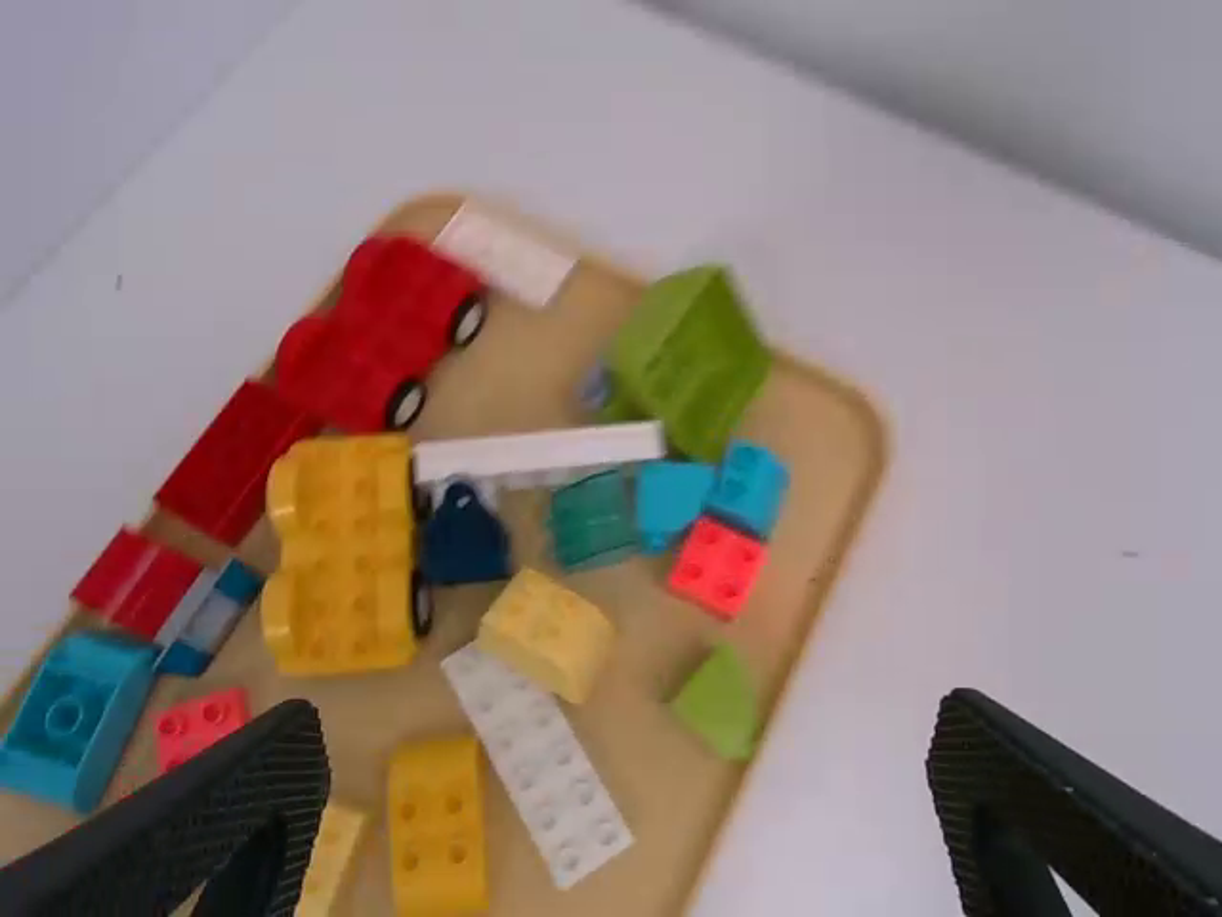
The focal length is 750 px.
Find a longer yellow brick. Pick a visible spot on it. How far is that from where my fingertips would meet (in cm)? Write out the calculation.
Where the fingertips would meet: pixel (631, 736), depth ≈ 9.5 cm
Longer yellow brick: pixel (442, 830), depth ≈ 27.2 cm
Forward = object depth − fingertip depth = 27.2 − 9.5 = 17.7 cm
Right of the fingertips ≈ -6.9 cm
Down from the fingertips ≈ 9.9 cm
Distance = √(forward² + right² + down²) = √(17.7² + (-6.9)² + 9.9²) = 21.4 cm
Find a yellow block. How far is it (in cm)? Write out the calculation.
Location: (547, 637)
Opposite edges: (497, 600), (602, 667)
Span in pixels = √((602 − 497)² + (667 − 600)²) = 125 px
Actual span ≈ 5.0 cm
Distance from the camera = focal length × actual span ÷ span in pixels = 750 × 5.0 ÷ 125 = 30.0 cm
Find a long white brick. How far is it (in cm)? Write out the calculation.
Location: (537, 453)
Opposite edges: (416, 471), (665, 447)
Span in pixels = √((665 − 416)² + (471 − 447)²) = 250 px
Actual span ≈ 10.0 cm
Distance from the camera = focal length × actual span ÷ span in pixels = 750 × 10.0 ÷ 250 = 30.0 cm
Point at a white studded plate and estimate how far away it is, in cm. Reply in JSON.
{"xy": [537, 765], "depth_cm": 29.1}
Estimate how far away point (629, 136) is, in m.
0.402
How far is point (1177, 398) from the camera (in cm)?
36.3
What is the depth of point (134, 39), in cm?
35.7
